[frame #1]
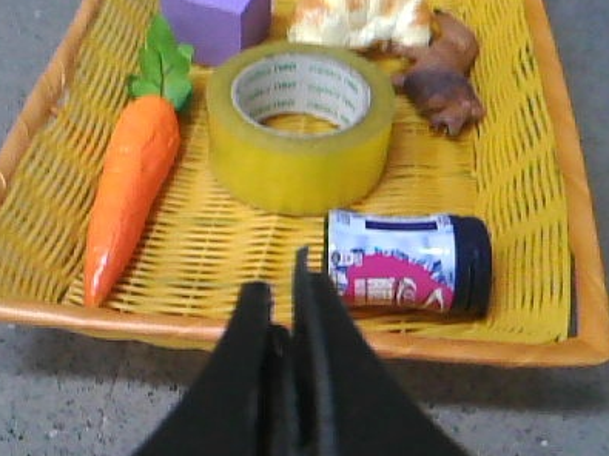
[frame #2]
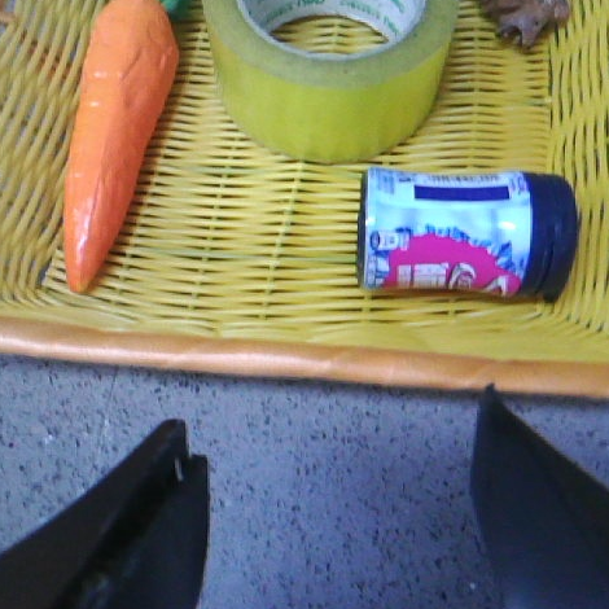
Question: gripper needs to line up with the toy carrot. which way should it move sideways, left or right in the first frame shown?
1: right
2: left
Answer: 2: left

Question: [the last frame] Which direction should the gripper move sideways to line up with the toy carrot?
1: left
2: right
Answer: 1: left

